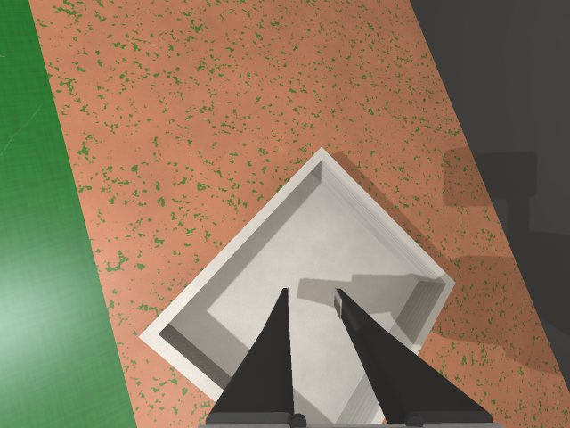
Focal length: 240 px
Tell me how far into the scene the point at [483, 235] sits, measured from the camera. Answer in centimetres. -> It's 26.6 centimetres away.
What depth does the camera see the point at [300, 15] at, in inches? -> Somewhere near 9.8 inches.
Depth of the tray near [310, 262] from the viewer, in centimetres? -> The camera is 20.2 centimetres from the tray near [310, 262].
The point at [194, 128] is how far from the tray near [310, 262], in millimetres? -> That's roughly 146 millimetres.
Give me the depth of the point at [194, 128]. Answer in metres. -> Roughly 0.198 metres.
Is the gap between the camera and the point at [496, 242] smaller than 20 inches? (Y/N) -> Y
